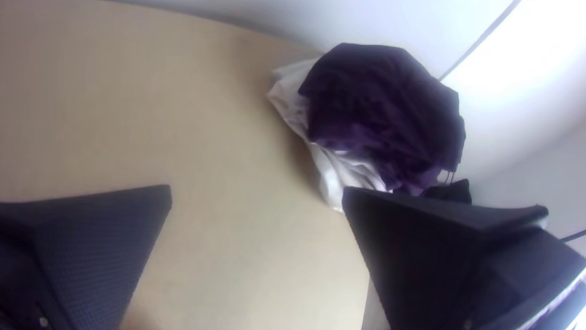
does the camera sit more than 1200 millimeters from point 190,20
no
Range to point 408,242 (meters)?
0.071 meters or so.
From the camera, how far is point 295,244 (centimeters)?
It's roughly 43.4 centimeters from the lens.
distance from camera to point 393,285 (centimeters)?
It's about 7.7 centimeters away.
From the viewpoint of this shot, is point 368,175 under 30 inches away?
yes
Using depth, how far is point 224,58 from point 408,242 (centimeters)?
Just about 51.6 centimeters.
